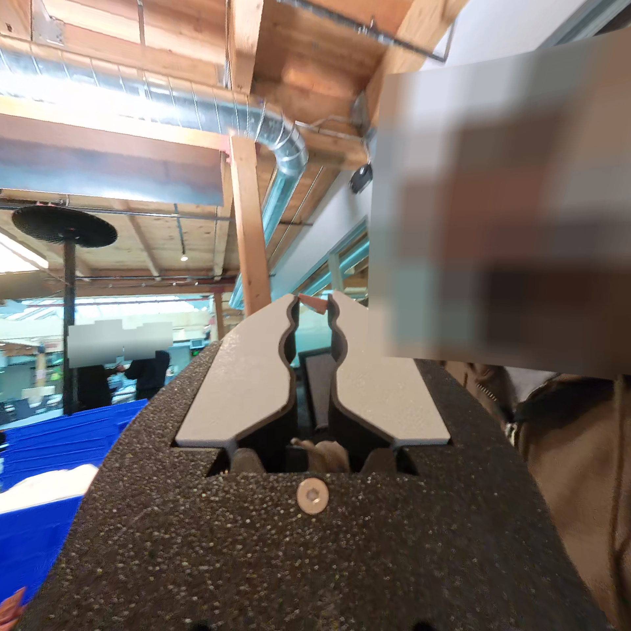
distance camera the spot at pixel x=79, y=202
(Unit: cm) 327.1 cm
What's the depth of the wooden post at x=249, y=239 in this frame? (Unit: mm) 1990 mm
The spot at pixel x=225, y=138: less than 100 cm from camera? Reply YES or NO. NO
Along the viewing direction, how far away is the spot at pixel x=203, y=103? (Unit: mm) 1628 mm
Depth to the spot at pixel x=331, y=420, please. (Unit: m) 0.078 m
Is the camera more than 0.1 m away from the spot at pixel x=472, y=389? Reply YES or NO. YES
